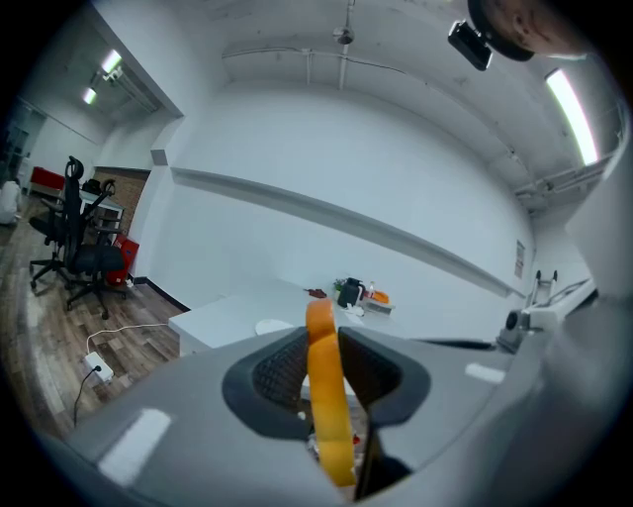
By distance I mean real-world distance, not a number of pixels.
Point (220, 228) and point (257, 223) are 0.4 m apart.
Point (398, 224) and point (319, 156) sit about 0.9 m from each other.
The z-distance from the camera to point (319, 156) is 1.2 m.
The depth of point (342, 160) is 1.2 m.
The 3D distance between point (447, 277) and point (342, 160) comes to 1.6 m.
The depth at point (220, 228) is 1.2 m.
